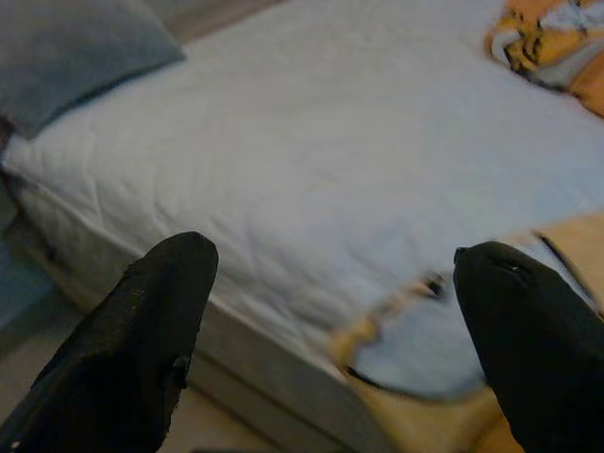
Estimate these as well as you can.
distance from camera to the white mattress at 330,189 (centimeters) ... 44.8
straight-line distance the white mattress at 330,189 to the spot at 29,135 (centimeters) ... 61.7
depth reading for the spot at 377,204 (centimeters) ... 41.4
